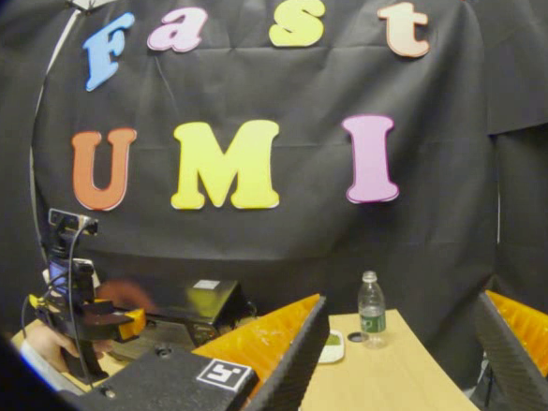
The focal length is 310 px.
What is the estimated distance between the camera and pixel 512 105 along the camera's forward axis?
679 millimetres

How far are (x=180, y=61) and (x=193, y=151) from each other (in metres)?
0.40

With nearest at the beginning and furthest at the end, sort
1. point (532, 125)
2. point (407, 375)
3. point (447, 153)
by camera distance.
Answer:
point (407, 375), point (532, 125), point (447, 153)

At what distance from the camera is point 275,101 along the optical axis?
0.96 meters

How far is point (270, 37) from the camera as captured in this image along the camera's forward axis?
956 mm

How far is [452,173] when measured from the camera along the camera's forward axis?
0.87 metres

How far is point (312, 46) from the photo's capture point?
3.094 ft

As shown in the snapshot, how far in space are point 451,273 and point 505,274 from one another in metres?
0.20

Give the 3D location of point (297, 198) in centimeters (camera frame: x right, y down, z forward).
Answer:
(7.3, -2.3, 94.2)

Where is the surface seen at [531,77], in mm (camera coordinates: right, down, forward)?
(716, -439, 562)

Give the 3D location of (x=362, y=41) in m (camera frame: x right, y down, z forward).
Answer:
(0.271, -0.676, 0.915)

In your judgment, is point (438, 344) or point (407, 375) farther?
point (438, 344)

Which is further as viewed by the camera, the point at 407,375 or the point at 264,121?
the point at 264,121

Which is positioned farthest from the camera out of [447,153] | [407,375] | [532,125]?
[447,153]

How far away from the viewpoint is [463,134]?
2.816 feet

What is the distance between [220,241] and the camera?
965 millimetres

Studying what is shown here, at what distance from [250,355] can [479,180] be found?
3.384 feet

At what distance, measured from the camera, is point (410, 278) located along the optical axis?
0.91 m

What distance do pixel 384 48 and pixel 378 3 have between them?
278mm

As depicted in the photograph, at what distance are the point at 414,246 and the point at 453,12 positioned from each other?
43.21 inches

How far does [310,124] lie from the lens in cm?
94.5

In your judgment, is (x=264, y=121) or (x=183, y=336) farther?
(x=264, y=121)

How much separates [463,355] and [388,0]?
1720 millimetres
